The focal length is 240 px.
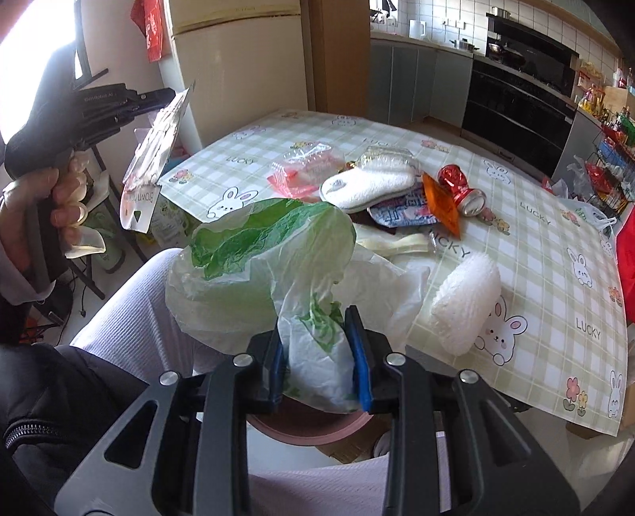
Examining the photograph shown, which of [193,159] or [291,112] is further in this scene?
[291,112]

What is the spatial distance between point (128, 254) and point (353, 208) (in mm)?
1291

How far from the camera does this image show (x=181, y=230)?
3.445ft

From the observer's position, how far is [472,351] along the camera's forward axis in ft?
0.76

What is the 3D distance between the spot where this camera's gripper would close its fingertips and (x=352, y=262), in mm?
38

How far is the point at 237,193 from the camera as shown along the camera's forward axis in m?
0.45

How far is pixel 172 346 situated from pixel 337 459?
0.47m

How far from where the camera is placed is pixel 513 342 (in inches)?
8.94

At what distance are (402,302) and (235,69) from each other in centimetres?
83.1

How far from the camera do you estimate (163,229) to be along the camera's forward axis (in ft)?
3.17

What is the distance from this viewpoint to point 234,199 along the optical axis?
434mm

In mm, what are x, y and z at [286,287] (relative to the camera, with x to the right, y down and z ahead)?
(-14, 15, 107)

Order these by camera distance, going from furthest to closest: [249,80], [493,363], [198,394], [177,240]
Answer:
[177,240]
[249,80]
[493,363]
[198,394]

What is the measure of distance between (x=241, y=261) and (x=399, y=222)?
0.26 meters

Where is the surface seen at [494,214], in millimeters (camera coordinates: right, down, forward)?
(340, -78, 378)

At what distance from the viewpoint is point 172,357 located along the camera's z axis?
11.74 inches

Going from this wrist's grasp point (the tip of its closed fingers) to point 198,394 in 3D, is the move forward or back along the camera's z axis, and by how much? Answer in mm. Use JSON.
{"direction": "back", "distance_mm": 66}

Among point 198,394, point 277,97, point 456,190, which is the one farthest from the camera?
point 277,97

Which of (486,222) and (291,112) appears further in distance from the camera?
(291,112)

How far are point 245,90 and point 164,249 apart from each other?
828mm

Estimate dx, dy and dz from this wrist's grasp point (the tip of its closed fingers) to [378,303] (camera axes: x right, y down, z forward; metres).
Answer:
(0.033, -0.008, 0.006)

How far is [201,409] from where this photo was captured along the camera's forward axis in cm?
6.3

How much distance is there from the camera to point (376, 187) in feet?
1.14

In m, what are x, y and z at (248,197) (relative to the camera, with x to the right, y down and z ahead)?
(-0.130, -0.105, 0.433)

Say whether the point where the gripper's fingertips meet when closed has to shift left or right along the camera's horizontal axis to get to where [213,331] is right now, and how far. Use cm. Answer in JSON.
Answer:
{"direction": "left", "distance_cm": 5.9}

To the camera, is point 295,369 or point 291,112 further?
point 291,112

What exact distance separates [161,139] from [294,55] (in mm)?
792
